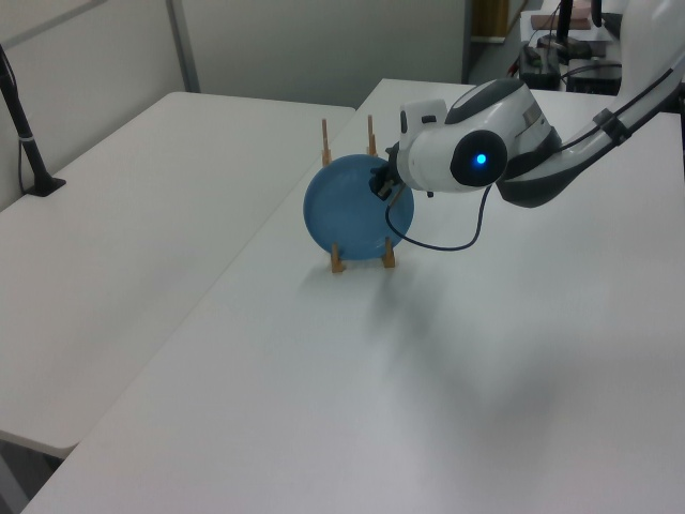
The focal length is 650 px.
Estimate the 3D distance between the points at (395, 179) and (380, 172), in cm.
7.1
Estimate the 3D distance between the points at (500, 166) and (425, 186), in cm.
13.3
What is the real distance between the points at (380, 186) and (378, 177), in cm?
4.2
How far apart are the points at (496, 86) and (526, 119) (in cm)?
5.7
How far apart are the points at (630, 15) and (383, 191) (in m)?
0.416
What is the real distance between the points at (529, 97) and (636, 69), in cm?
13.0
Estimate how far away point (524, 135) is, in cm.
83.3
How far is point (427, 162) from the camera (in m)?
0.837
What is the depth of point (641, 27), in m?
0.777
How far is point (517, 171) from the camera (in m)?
0.854
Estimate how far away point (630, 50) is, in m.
0.802
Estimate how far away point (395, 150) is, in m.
0.977
